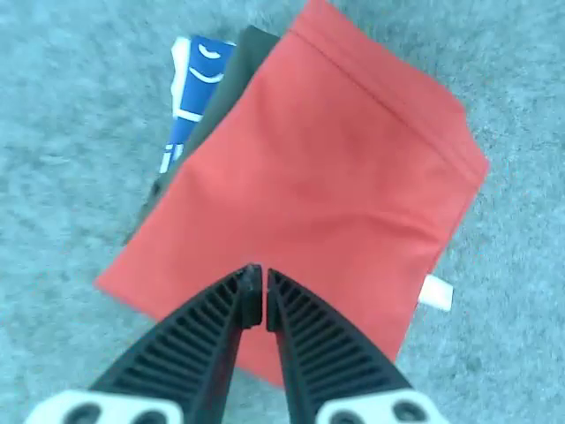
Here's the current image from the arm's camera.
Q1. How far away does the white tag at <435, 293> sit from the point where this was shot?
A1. Roughly 30.1 cm

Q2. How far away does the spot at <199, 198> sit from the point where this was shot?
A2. Roughly 20.2 cm

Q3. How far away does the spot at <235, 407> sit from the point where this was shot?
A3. Roughly 28.8 cm

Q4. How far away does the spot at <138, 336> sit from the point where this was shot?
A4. Roughly 27.5 cm

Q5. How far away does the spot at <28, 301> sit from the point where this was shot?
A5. Roughly 26.3 cm

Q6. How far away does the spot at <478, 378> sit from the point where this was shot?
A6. Roughly 31.6 cm

